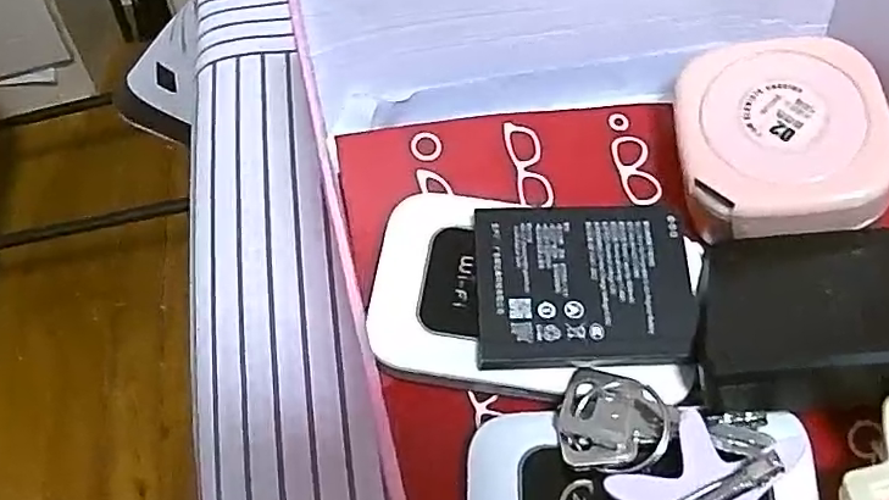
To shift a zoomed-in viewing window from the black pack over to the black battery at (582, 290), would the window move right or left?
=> left
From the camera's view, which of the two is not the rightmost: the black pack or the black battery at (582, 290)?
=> the black battery
